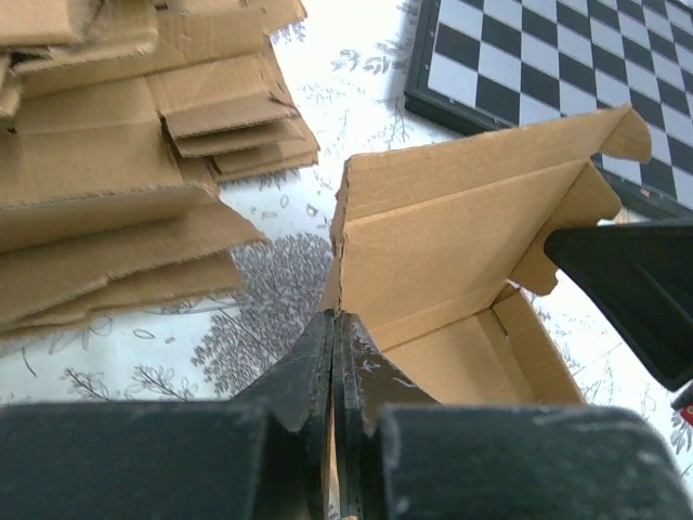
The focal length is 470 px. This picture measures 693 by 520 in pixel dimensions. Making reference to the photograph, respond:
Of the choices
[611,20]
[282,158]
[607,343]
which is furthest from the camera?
[611,20]

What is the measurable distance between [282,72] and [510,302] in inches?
7.80

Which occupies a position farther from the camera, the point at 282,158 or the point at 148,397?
the point at 282,158

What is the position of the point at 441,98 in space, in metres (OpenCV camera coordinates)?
(0.062, -0.106, 0.305)

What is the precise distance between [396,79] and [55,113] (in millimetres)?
213

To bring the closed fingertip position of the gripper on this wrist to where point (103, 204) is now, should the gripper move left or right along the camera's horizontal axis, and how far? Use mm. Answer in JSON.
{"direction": "left", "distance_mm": 73}

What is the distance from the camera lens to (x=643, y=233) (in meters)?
0.179

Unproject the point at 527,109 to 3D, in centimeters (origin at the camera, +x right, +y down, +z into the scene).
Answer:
(12.9, -10.7, 33.2)

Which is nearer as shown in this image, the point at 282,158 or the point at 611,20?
the point at 282,158

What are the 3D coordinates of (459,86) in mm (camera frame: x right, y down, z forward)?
(77, -118, 317)

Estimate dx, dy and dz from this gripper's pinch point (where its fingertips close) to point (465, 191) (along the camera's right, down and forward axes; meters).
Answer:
(0.043, -0.044, 0.010)

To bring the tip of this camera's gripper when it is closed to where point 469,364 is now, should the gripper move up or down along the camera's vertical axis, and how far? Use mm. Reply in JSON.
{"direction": "down", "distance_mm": 36}

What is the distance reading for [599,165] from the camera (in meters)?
0.335

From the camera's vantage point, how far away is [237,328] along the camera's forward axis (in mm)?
219

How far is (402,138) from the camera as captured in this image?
12.10 inches

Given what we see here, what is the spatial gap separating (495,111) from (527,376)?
0.583 feet

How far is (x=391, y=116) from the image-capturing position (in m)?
0.312

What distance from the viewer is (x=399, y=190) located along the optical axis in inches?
5.51

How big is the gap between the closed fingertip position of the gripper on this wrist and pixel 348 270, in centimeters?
1.9

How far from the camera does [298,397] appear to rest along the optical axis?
0.080 meters

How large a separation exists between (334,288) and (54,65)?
12.1 cm

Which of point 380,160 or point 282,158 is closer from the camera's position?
point 380,160

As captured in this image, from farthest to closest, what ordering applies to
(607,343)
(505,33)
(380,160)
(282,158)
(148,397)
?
(505,33), (607,343), (282,158), (148,397), (380,160)

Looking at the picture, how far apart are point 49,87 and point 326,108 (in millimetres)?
150

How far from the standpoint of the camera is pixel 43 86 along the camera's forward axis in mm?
207

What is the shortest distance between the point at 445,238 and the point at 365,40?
0.218 metres

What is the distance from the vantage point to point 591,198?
195 mm
